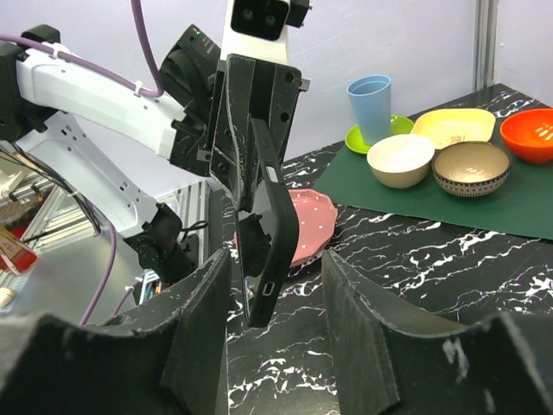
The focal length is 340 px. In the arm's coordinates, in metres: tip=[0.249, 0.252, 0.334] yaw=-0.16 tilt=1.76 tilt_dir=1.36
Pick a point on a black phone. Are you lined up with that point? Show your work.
Black phone: at (273, 238)
Spot straight below the gripper: (278, 260)
Error right in the picture: about 0.000 m
Error up in the picture: about 0.008 m
Picture right, in the arm's axes = (cos(yaw), sin(yaw)) = (cos(-0.16), sin(-0.16)) = (0.987, -0.159)
Picture up, in the arm's axes = (-sin(yaw), cos(yaw)) = (0.159, 0.987)
Move = error right * picture right + error up * picture up = 0.000 * (0.987, -0.159) + 0.008 * (0.159, 0.987) = (0.001, 0.008) m
New position = tip + move = (0.249, 0.252) + (0.001, 0.008) = (0.250, 0.260) m
Length of the move = sqrt(0.001^2 + 0.008^2) = 0.008 m
Lined up (within 0.02 m)? 0.008 < 0.02, so yes
